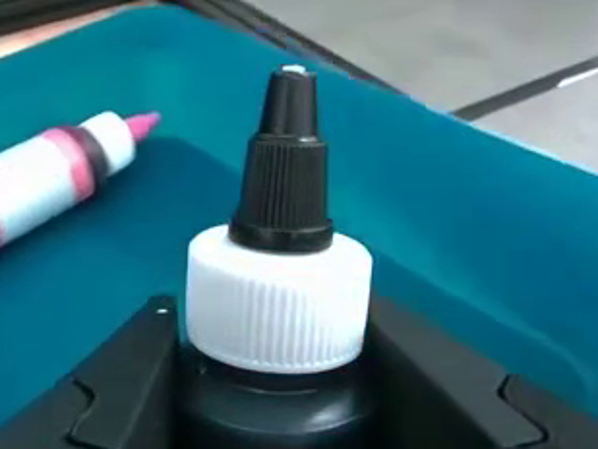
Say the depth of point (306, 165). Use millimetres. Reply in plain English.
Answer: I'd estimate 86 mm.
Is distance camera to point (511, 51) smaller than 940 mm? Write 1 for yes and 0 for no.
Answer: 0
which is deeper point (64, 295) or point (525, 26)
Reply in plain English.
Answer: Point (525, 26) is more distant.
